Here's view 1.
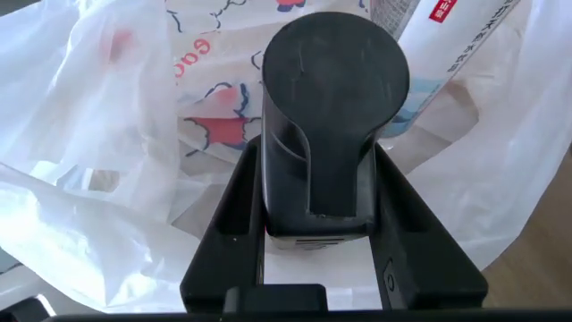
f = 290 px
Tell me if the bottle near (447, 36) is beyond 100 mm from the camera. yes
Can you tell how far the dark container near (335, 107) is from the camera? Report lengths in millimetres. 64 mm
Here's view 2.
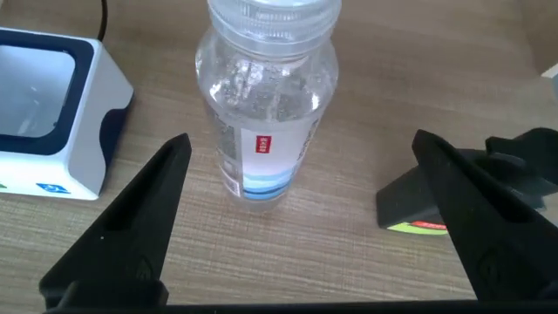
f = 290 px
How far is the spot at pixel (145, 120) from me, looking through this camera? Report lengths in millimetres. 263 mm
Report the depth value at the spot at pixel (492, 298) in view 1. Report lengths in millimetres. 195 mm
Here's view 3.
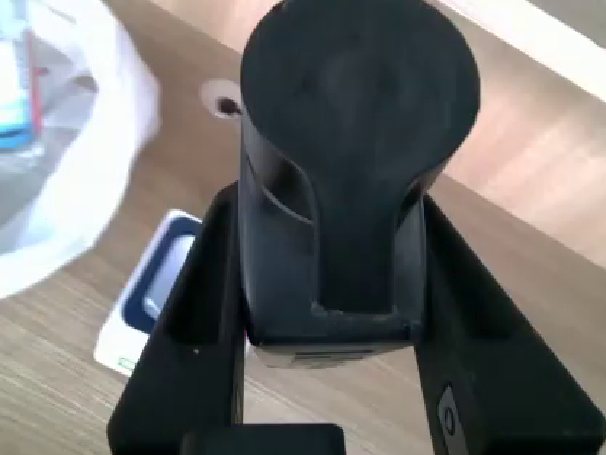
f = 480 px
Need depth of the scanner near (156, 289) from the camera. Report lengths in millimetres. 319 mm
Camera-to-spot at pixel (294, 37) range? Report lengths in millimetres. 67 mm
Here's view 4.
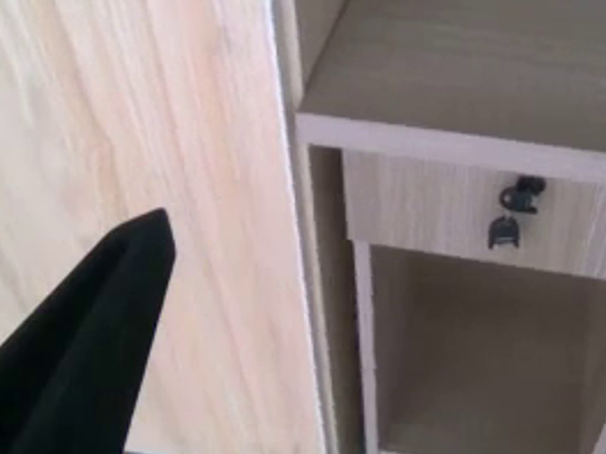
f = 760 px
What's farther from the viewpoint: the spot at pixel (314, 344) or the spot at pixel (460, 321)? the spot at pixel (460, 321)
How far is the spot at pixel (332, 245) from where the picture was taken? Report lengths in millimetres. 688 mm
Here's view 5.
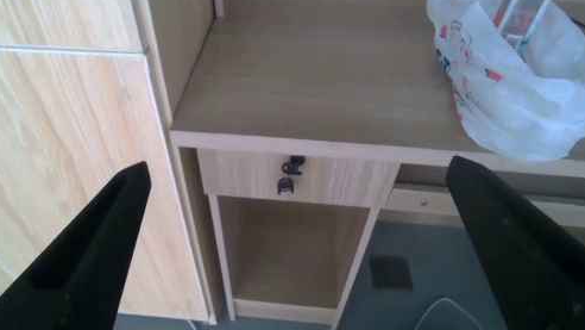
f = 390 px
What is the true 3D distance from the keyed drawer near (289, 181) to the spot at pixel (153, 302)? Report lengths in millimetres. 578 mm
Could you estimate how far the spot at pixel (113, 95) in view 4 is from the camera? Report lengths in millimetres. 584 mm
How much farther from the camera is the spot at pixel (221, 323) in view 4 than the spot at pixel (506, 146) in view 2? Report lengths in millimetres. 630 mm
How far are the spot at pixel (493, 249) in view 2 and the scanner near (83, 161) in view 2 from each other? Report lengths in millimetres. 236 mm
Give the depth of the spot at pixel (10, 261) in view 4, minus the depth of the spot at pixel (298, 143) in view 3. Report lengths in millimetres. 749 mm
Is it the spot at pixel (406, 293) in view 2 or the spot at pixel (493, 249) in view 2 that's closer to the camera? the spot at pixel (493, 249) in view 2
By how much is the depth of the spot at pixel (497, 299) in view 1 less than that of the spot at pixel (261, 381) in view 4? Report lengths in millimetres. 648 mm
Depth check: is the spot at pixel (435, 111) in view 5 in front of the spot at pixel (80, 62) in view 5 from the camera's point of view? no
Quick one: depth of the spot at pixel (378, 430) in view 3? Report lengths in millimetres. 402 mm
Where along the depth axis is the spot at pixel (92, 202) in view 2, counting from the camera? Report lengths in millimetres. 230 mm
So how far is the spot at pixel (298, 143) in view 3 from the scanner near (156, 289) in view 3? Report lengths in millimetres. 280 mm
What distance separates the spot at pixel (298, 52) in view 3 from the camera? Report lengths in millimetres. 67 mm
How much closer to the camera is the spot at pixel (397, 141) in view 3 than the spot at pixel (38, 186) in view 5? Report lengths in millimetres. 548 mm
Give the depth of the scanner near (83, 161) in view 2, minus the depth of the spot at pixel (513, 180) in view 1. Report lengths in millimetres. 54 mm
